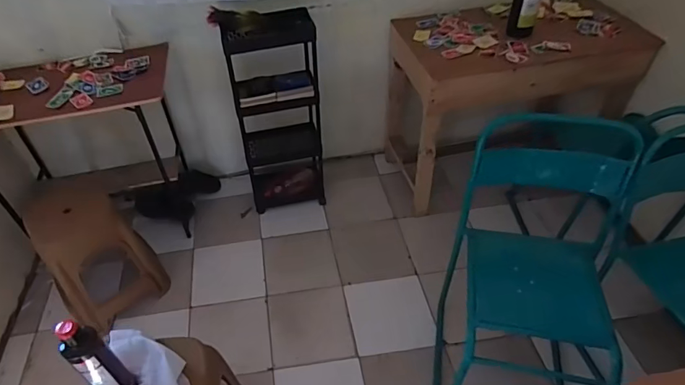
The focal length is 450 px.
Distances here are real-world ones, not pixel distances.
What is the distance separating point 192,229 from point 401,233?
2.966ft

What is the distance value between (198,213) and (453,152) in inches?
46.03

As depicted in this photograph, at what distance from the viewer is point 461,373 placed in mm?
1208

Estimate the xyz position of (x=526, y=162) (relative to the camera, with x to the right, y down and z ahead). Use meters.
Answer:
(0.488, -0.079, 1.275)

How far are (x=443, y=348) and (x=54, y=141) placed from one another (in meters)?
1.789

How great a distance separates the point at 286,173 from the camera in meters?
2.022

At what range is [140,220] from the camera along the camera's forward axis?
1.899 m

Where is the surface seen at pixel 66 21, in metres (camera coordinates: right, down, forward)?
(-1.005, -0.622, 1.550)

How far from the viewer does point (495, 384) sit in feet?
4.688

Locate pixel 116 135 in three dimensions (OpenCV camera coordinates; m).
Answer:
(-1.036, -0.261, 1.967)

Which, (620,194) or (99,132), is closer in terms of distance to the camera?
(620,194)

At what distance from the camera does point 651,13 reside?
5.206 ft

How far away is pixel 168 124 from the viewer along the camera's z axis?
1816 millimetres

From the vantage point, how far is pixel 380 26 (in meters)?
1.839

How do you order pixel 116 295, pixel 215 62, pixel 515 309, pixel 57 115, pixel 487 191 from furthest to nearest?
pixel 487 191
pixel 215 62
pixel 116 295
pixel 57 115
pixel 515 309

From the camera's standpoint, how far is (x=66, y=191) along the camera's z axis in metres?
1.387

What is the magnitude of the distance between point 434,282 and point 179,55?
1.337m

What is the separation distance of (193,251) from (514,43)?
1.443m

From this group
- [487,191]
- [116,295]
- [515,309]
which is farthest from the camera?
[487,191]

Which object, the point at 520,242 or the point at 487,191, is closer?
the point at 520,242

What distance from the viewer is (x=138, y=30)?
64.37 inches

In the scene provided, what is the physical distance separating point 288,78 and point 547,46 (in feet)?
2.919

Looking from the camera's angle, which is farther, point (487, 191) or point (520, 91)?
point (487, 191)
